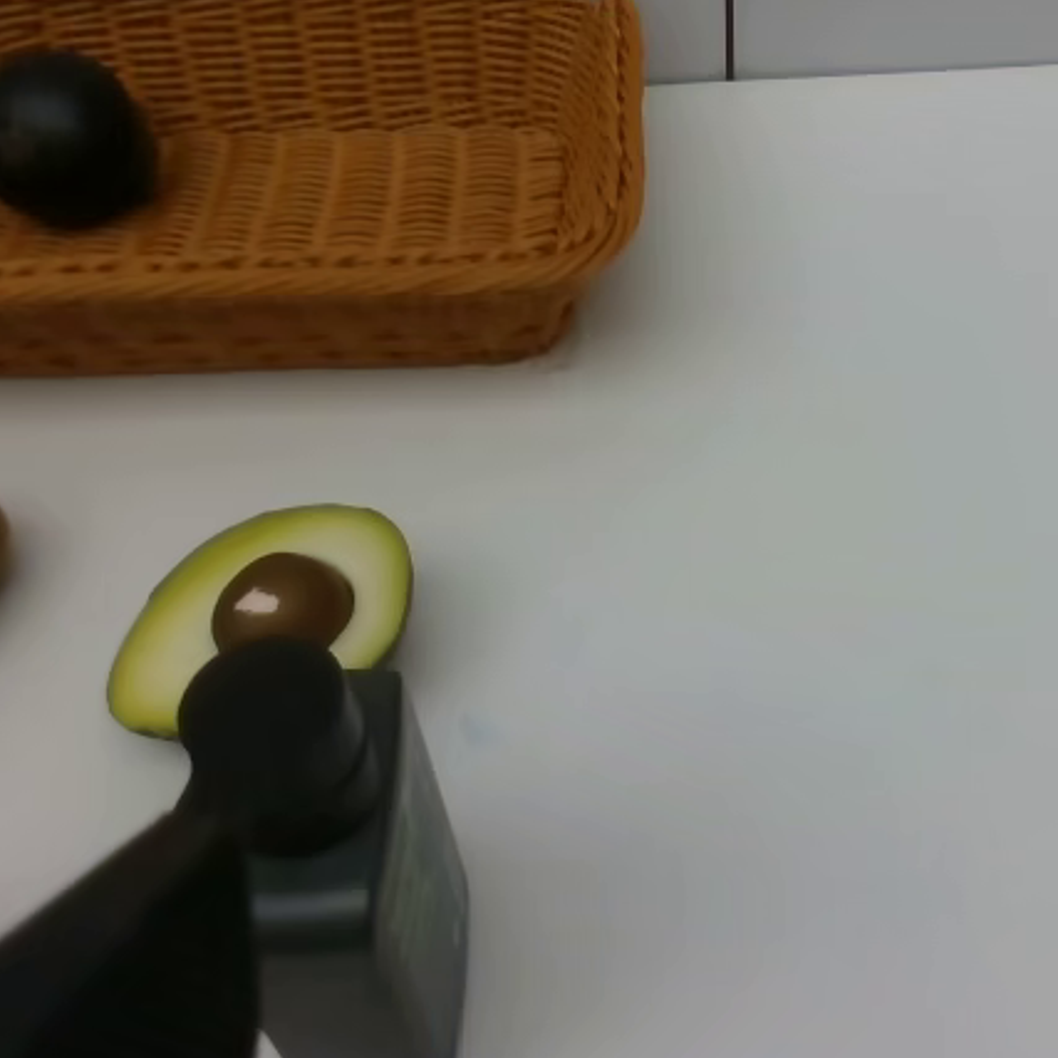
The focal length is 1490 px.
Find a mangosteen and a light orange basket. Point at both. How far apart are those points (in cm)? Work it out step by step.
Mangosteen: pixel (60, 135), depth ≈ 57.8 cm
Light orange basket: pixel (291, 320), depth ≈ 51.2 cm
Gap in the image plane ≈ 13.2 cm
Depth gap = 57.8 - 51.2 = 6.6 cm
Total distance = sqrt(gap in the image plane^2 + depth gap^2) = sqrt(13.2^2 + 6.6^2) = 14.8 cm
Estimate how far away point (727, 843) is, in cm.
41.7
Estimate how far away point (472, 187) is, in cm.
61.9
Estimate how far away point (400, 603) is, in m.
0.438
